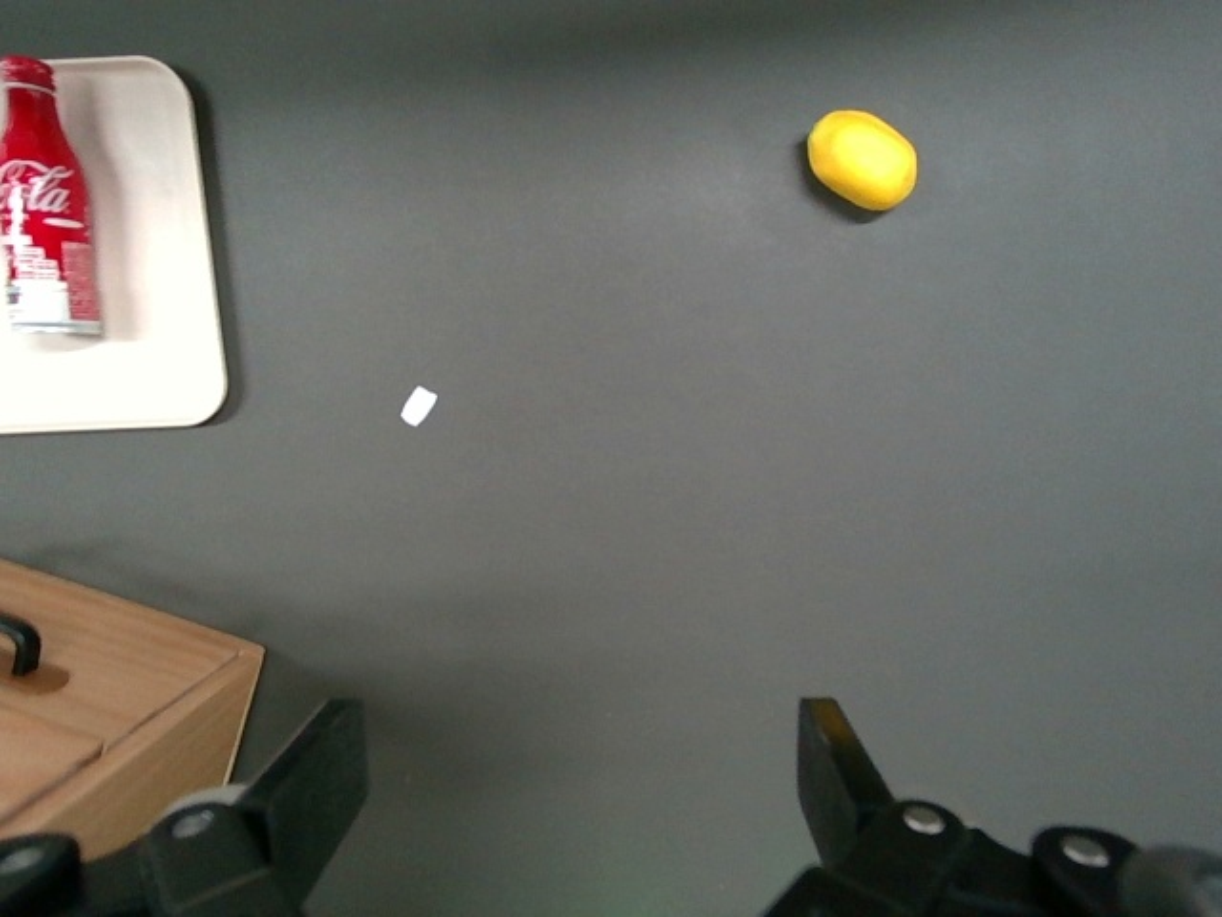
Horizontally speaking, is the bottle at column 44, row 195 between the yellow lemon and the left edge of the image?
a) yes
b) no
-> a
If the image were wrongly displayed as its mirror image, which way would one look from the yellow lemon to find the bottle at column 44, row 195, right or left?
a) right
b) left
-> a
